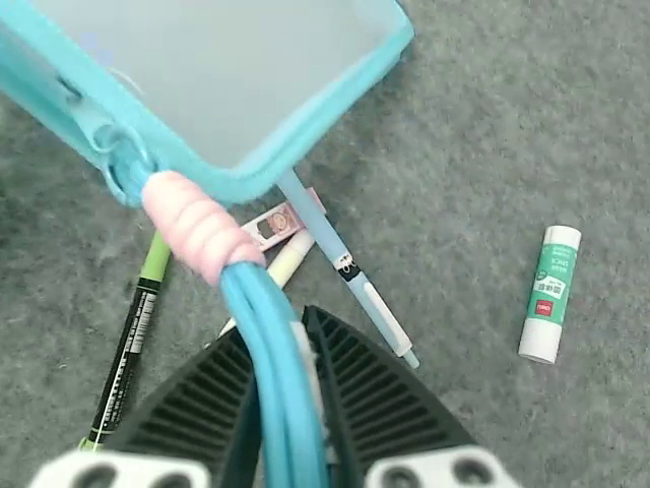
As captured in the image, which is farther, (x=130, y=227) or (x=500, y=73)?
(x=500, y=73)

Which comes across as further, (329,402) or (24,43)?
(24,43)

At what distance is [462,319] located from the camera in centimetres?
26.4

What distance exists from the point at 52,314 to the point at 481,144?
256 mm

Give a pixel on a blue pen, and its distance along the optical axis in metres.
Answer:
(346, 270), 0.246 metres

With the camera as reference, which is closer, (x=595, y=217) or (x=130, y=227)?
(x=130, y=227)

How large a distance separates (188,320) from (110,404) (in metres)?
0.049

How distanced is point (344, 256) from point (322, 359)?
0.142 metres

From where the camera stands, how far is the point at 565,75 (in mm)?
317

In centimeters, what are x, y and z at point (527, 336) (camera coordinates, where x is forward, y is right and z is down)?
(26.4, 11.1, 5.2)

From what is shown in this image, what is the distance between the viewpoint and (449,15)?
11.96 inches

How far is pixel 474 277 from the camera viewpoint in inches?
10.67

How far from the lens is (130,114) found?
13.5cm

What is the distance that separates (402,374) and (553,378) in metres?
0.211

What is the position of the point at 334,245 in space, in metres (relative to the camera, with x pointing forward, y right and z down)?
(0.244, 0.000, 0.000)

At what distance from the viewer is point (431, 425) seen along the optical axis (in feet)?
0.284

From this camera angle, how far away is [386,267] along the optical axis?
0.258 meters

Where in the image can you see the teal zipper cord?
(266, 316)

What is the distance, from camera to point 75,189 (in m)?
0.228
